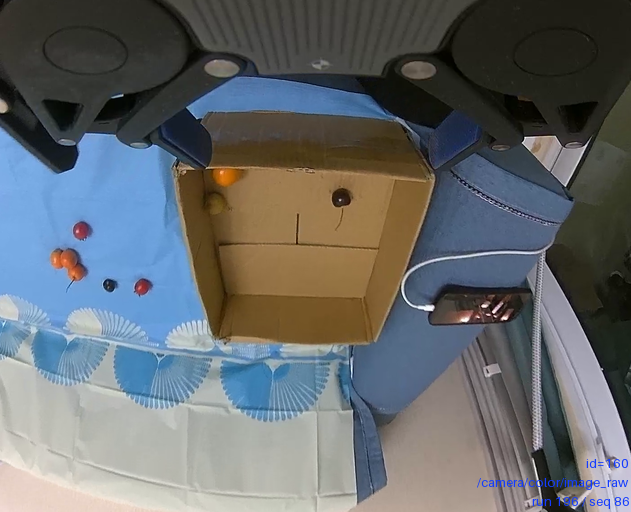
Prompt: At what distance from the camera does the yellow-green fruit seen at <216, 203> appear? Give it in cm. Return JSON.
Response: {"estimate_cm": 44.0}

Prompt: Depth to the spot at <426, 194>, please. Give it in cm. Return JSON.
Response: {"estimate_cm": 35.1}

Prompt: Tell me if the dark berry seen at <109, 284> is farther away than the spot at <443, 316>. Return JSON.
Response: {"estimate": true}

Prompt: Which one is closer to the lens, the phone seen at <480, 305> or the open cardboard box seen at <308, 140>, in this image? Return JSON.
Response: {"estimate": "open cardboard box"}

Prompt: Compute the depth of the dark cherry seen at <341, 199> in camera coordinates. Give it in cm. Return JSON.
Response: {"estimate_cm": 44.6}

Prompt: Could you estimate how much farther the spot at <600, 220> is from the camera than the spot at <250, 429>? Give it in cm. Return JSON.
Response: {"estimate_cm": 27.7}

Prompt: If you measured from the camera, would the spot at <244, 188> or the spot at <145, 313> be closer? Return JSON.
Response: {"estimate": "spot at <244, 188>"}

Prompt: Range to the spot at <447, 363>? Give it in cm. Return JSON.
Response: {"estimate_cm": 59.7}

